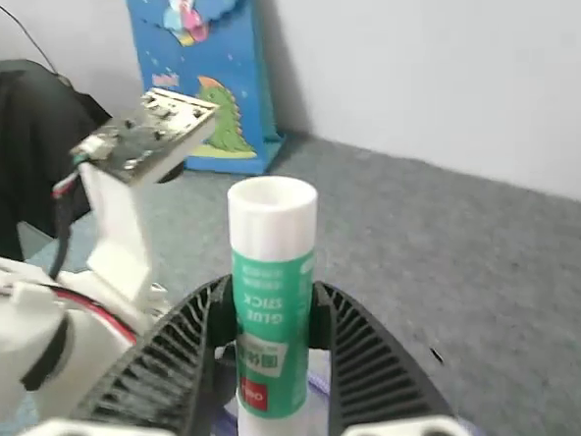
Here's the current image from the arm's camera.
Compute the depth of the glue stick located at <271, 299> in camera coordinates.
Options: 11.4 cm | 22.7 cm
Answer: 11.4 cm
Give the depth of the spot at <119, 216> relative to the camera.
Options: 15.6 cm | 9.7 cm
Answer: 15.6 cm
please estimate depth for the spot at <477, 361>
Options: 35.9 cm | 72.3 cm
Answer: 35.9 cm
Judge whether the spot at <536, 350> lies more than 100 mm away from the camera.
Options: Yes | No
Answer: Yes
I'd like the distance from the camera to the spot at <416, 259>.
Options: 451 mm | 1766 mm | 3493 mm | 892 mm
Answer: 451 mm
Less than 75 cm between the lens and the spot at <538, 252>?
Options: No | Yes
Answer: Yes
